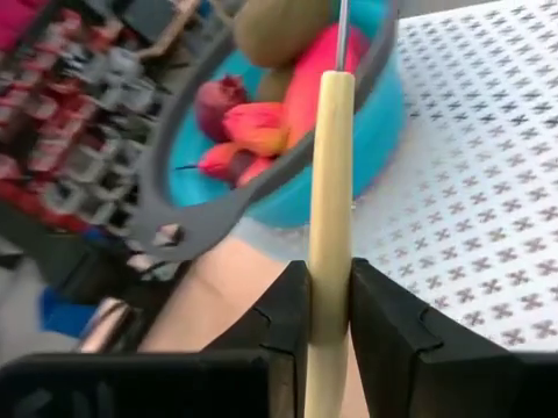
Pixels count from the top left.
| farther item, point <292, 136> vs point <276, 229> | Point <276, 229> |
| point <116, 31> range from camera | 1872 mm |
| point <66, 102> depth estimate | 1832 mm |
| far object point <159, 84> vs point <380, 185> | Point <159, 84> |
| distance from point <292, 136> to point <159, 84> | 2025 mm |
